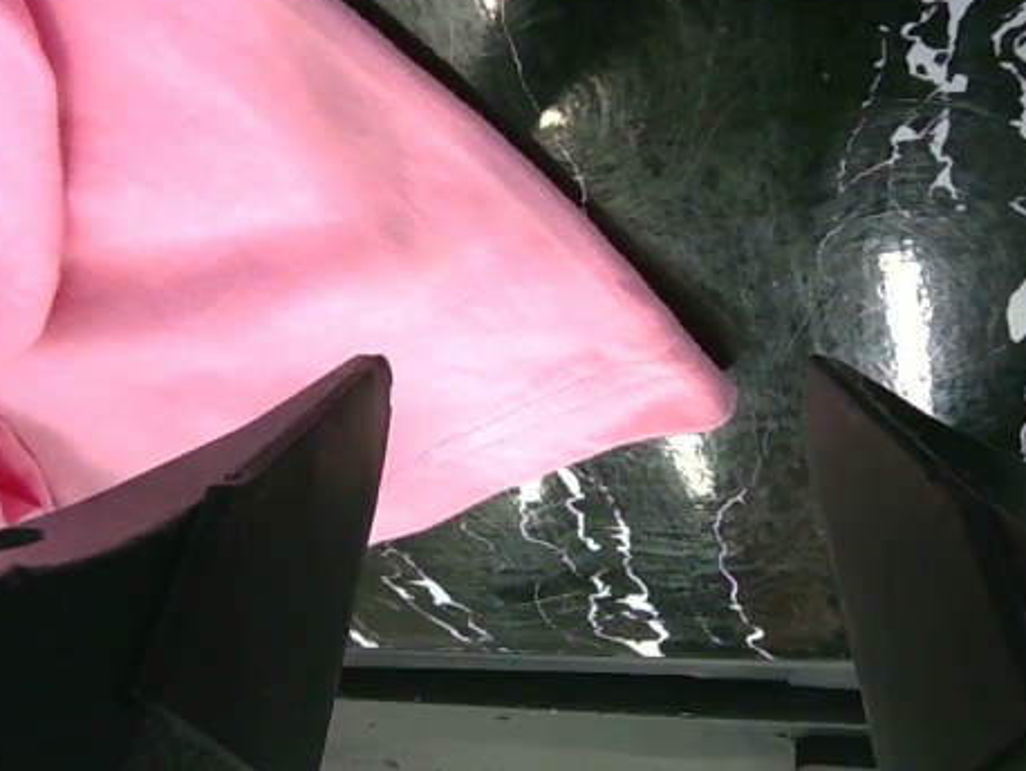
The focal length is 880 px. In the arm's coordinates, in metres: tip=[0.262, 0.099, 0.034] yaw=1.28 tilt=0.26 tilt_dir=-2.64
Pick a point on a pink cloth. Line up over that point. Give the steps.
Pink cloth: at (173, 187)
Where the gripper would land: (614, 294)
Offset right in the image ≈ -0.088 m
Offset up in the image ≈ 0.014 m
Image right, in the arm's axes = (cos(yaw), sin(yaw)) = (cos(1.28), sin(1.28)) = (0.287, 0.958)
Image up, in the arm's axes = (-sin(yaw), cos(yaw)) = (-0.958, 0.287)
Move = offset right · image right + offset up · image up = -0.088 · (0.287, 0.958) + 0.014 · (-0.958, 0.287) = (-0.039, -0.080) m
Goal = tip + move = (0.262, 0.099) + (-0.039, -0.080) = (0.223, 0.019) m
Distance to move = √((-0.039)² + (-0.080)²) = 0.089 m
Lined up before moving (within 0.02 m)? 0.089 ≥ 0.02, so no
